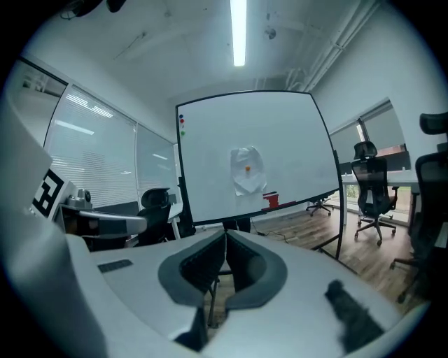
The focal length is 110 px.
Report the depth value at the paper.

653mm.

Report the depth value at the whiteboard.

656mm.

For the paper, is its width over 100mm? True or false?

True.

